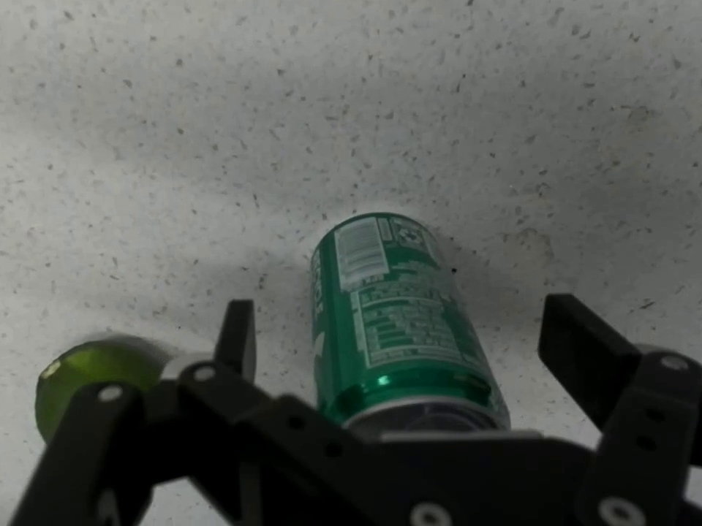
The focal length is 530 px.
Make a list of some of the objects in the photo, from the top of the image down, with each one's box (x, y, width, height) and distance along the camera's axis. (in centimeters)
green soda can: [311, 213, 198, 227]; 15.5 cm
green lime: [35, 337, 133, 106]; 24.4 cm

